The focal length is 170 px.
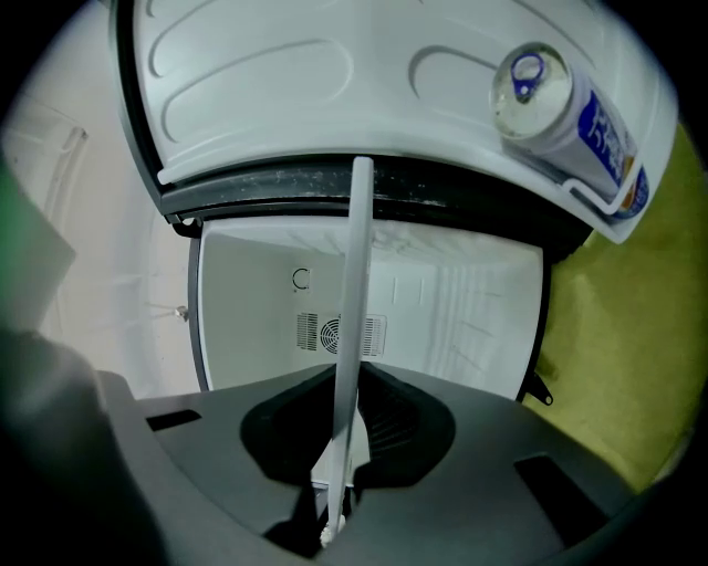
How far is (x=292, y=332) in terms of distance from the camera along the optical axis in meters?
0.366

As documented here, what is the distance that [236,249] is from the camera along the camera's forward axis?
8.17 inches

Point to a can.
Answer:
(560,105)

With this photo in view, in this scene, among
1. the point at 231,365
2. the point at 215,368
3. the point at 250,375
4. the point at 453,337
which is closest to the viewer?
the point at 215,368

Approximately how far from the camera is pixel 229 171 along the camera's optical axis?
0.090 metres

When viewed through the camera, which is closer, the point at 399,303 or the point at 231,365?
the point at 231,365

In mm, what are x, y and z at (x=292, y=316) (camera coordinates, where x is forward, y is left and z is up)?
(366, 140, -85)

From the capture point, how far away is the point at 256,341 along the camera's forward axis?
0.270 m

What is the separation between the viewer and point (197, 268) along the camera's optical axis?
0.525ft

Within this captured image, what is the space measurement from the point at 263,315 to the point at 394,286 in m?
0.271

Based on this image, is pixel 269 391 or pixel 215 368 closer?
pixel 269 391

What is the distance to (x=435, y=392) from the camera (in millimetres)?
64

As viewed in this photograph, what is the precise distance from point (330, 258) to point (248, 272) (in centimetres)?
17.0

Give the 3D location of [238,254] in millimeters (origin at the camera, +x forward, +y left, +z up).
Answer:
(215, 168, 37)

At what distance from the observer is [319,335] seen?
14.20 inches

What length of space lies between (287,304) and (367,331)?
0.192 m

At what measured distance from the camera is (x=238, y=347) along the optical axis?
0.223 metres

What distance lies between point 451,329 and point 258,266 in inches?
15.92
